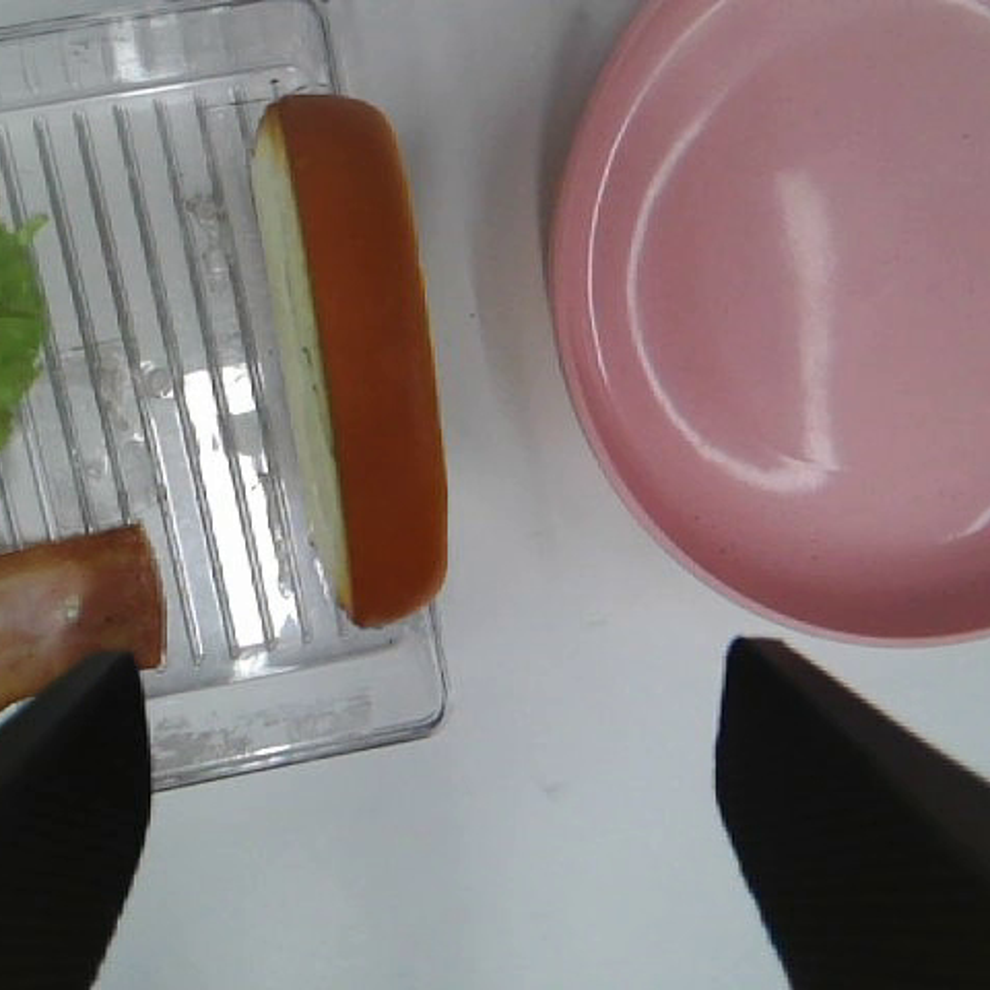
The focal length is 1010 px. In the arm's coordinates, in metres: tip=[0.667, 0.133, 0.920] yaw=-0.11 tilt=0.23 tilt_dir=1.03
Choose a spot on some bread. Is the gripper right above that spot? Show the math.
Bread: pixel (359, 351)
Going straight down, the gripper lands at: (388, 581)
Error right in the image ≈ -0.006 m
Error up in the image ≈ 0.040 m
Image right, in the arm's axes = (cos(yaw), sin(yaw)) = (cos(-0.11), sin(-0.11)) = (0.994, -0.110)
Image up, in the arm's axes = (-sin(yaw), cos(yaw)) = (0.110, 0.994)
Move = error right × image right + error up × image up = -0.006 × (0.994, -0.110) + 0.040 × (0.110, 0.994) = (-0.002, 0.040) m
New position = tip + move = (0.667, 0.133) + (-0.002, 0.040) = (0.665, 0.173) m
Distance to move = √((-0.002)² + 0.040²) = 0.040 m
Lined up (within 0.02 m)? 0.040 ≥ 0.02, so no
